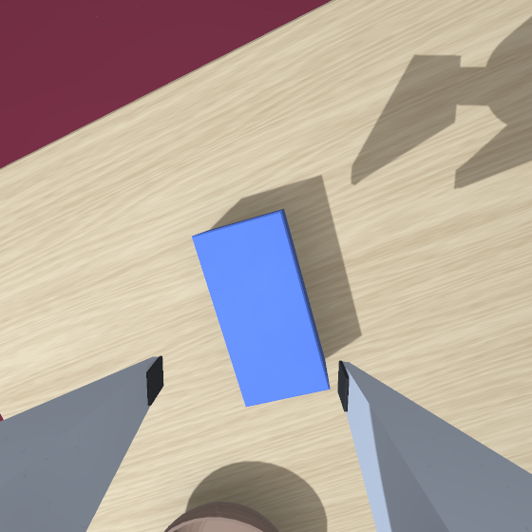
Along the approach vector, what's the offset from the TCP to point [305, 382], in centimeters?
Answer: 10.5 cm
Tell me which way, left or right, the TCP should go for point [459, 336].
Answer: right
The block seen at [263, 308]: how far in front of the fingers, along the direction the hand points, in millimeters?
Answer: 106 mm
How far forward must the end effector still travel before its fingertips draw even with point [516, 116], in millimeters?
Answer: 142 mm
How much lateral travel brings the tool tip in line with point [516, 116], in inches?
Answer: 7.1 in right
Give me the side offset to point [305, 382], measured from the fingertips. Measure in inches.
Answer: 1.2 in right
